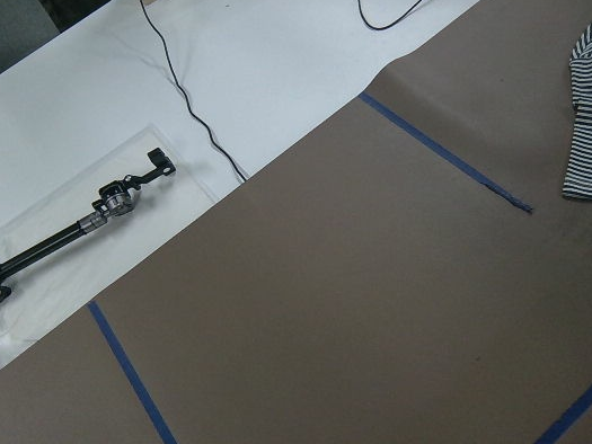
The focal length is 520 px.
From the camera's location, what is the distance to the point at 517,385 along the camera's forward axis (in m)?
0.440

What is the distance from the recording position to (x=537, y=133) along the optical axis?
0.564m

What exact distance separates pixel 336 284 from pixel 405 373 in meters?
0.112

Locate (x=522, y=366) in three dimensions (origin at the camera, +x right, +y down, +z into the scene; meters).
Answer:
(0.196, 0.125, 0.446)

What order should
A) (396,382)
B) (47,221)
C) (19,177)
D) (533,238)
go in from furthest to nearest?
(19,177)
(47,221)
(533,238)
(396,382)

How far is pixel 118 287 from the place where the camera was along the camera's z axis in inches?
23.31

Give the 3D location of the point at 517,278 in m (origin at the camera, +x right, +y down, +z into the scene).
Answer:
(0.207, 0.053, 0.487)

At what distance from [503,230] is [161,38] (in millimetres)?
749

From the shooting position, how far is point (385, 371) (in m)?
0.473

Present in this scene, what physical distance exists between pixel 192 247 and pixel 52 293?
0.909ft

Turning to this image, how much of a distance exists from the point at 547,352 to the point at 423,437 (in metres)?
0.131

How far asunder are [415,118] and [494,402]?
32.7 centimetres

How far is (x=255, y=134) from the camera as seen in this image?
2.663 feet

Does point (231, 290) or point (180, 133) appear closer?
point (231, 290)

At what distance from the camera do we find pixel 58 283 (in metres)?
0.749

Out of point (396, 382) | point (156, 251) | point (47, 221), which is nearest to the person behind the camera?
point (396, 382)

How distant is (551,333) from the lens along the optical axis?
0.455 m

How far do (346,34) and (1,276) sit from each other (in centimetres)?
64.9

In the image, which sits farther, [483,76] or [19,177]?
[19,177]

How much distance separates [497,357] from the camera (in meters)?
0.455

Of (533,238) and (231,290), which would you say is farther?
(231,290)

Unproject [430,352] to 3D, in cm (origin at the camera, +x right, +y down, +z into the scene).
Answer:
(12.2, 11.9, 47.3)

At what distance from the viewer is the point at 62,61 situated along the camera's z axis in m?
1.031
